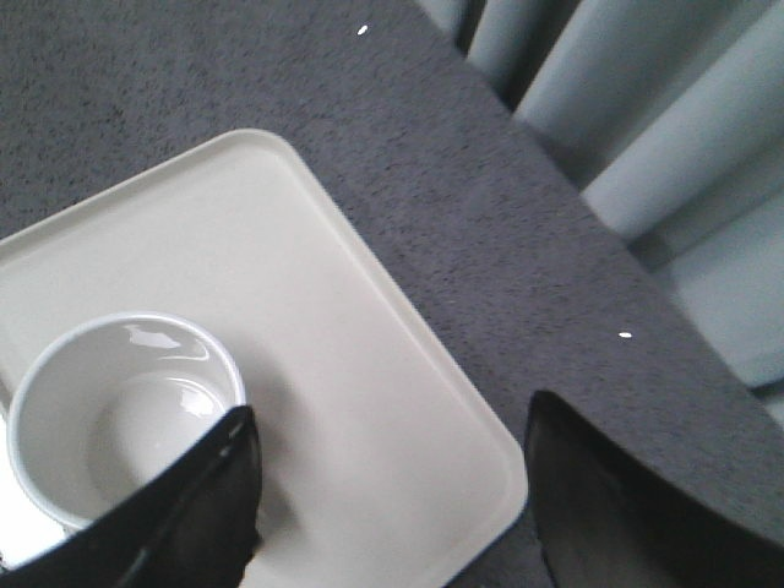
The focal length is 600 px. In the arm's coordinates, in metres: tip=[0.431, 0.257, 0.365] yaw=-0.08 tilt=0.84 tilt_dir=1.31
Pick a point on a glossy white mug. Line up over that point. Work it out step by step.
Glossy white mug: at (120, 395)
Where the gripper would land: (321, 536)
Gap right in the image ≈ -0.111 m
Gap up in the image ≈ 0.071 m
Image right, in the arm's axes = (cos(yaw), sin(yaw)) = (cos(-0.08), sin(-0.08)) = (0.997, -0.080)
Image up, in the arm's axes = (-sin(yaw), cos(yaw)) = (0.080, 0.997)
Move = gap right * image right + gap up * image up = -0.111 * (0.997, -0.080) + 0.071 * (0.080, 0.997) = (-0.105, 0.080) m
Goal = tip + move = (0.431, 0.257) + (-0.105, 0.080) = (0.326, 0.337) m
Distance to move = sqrt((-0.105)^2 + 0.080^2) = 0.132 m
Already lined up (within 0.02 m)? 0.132 >= 0.02, so no
